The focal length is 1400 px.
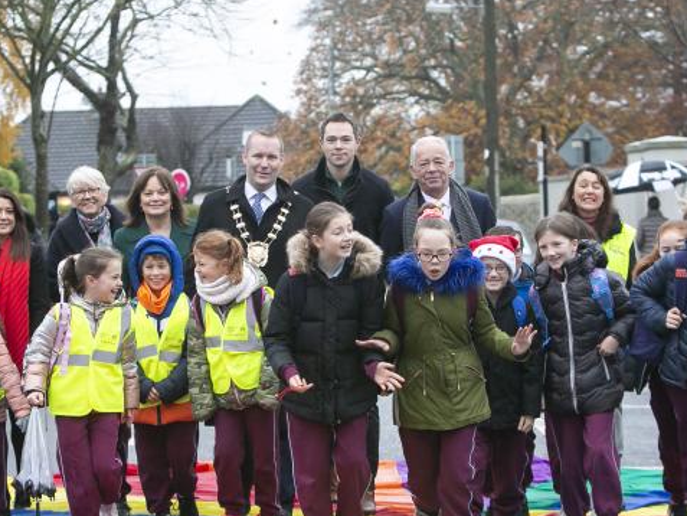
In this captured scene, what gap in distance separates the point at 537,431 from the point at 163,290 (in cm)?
511

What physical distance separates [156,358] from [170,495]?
842 millimetres

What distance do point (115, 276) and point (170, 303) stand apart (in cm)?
44

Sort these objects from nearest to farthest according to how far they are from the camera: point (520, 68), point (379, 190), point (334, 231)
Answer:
point (334, 231) < point (379, 190) < point (520, 68)

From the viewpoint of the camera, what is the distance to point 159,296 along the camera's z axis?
7.93 meters

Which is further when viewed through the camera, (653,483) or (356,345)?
(653,483)

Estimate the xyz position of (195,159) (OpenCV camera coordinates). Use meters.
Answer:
(-6.85, -4.55, 64.32)

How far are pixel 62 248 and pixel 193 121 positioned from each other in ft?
187

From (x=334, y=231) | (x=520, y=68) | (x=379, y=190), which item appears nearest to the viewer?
(x=334, y=231)

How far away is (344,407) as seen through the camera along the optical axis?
275 inches

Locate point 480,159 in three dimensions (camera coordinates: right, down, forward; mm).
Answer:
(4625, -3336, 47180)

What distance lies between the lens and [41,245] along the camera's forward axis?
28.8 ft

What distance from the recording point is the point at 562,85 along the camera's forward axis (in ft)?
148

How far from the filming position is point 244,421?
770 centimetres

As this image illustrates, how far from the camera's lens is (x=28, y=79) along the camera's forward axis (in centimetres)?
3545

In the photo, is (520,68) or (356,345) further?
(520,68)

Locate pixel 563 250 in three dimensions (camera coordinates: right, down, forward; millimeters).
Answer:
(1144, -42, 7268)

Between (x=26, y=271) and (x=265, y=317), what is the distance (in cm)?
180

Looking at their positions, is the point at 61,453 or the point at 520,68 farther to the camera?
the point at 520,68

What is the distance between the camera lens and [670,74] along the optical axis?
4874cm

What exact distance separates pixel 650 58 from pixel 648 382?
40.2m

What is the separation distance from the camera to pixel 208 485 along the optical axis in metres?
9.68

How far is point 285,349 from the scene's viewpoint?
7.01 metres
